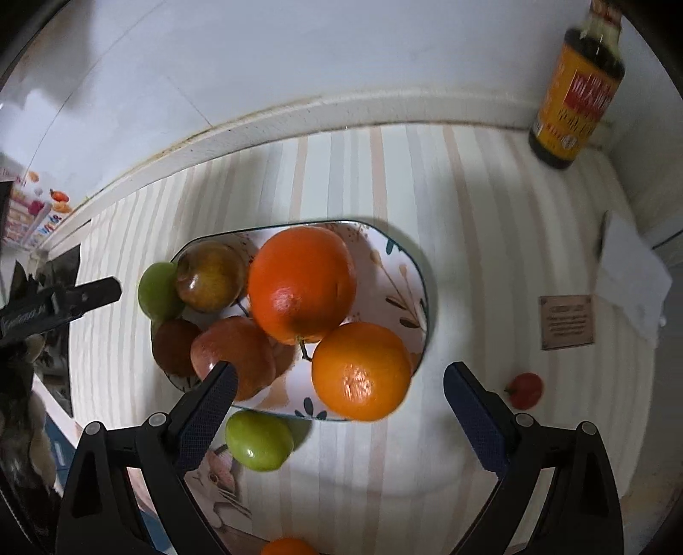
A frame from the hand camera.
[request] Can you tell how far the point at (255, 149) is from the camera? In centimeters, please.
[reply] 28.7 centimeters
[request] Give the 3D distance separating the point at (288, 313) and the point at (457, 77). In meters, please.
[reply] 0.281 meters
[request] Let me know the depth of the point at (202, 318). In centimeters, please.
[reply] 22.3 centimeters
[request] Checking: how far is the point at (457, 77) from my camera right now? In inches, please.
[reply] 7.3 inches
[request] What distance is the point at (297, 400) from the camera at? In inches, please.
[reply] 7.7 inches
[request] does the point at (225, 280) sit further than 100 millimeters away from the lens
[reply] yes
